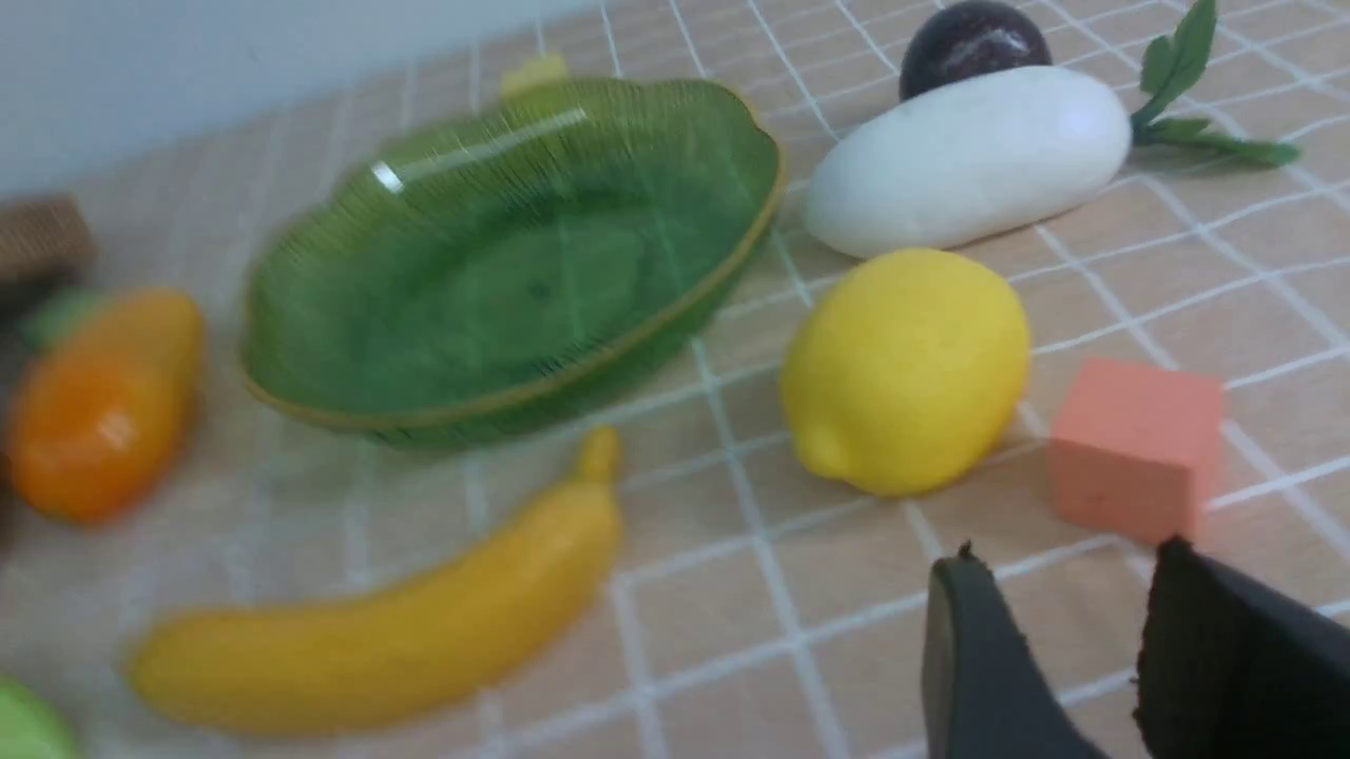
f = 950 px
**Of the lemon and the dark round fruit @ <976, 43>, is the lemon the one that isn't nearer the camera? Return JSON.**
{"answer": "no"}

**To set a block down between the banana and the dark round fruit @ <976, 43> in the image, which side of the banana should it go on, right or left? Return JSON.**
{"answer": "right"}

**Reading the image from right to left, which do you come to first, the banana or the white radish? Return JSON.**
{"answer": "the white radish"}

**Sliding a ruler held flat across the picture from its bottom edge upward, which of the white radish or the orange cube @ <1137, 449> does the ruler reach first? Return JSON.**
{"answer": "the orange cube"}

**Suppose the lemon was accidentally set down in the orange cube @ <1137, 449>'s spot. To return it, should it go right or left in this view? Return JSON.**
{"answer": "left"}

